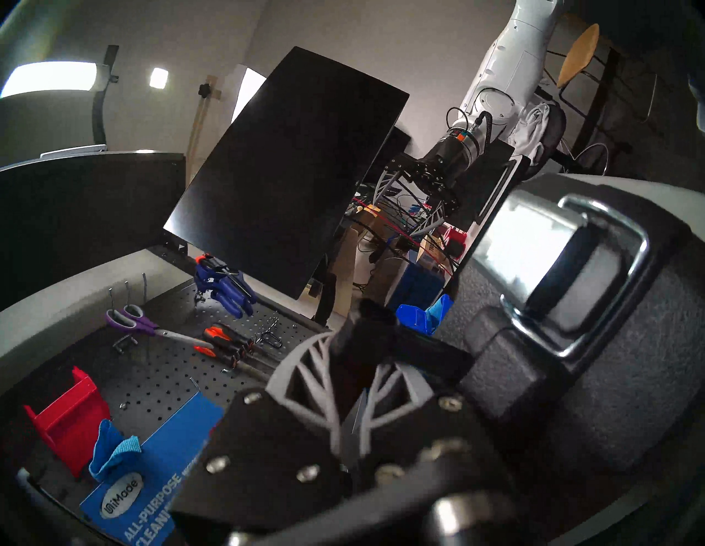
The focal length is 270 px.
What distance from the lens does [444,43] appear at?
1.84 m

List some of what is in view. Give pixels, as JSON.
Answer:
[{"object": "silver latches", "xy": [563, 275]}]

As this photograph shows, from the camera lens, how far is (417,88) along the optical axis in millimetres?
1985

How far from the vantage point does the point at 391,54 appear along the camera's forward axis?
1952 mm

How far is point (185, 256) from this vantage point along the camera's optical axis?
822 millimetres

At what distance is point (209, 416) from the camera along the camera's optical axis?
268 millimetres

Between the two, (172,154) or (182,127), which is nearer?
(172,154)

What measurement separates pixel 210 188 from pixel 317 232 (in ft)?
0.89

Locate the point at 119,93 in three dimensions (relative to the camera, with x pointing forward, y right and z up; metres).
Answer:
(1.452, -1.642, 1.273)

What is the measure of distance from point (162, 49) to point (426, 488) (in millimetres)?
2667

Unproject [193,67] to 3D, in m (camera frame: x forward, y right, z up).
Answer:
(1.833, -1.293, 1.695)

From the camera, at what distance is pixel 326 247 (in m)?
0.60

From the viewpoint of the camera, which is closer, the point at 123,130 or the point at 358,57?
the point at 123,130

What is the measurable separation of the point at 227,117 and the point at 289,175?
64.0 cm

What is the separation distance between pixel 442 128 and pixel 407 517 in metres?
2.43

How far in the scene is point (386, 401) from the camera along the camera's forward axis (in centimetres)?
8.3

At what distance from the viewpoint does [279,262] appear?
0.58 meters

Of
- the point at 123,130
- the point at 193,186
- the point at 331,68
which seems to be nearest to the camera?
the point at 193,186
